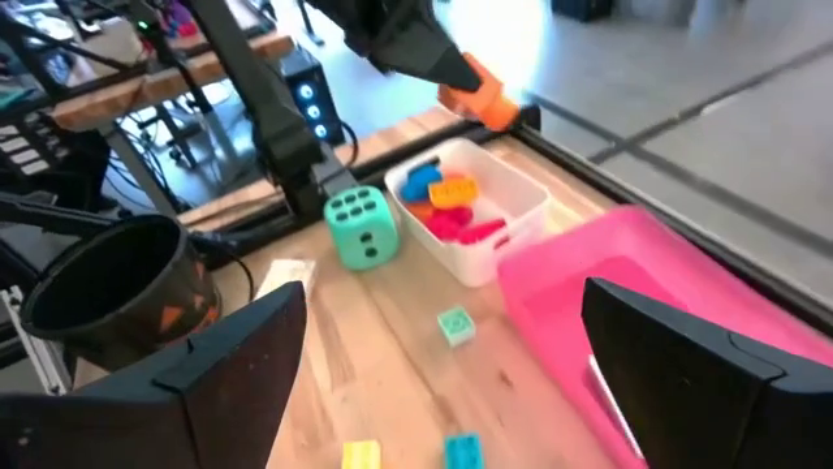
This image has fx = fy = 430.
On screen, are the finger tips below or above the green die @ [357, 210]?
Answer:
Below.
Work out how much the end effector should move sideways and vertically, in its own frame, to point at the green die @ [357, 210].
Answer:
8.5 cm left and 10.9 cm down.
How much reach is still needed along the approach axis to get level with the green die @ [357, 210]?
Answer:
42.2 cm.
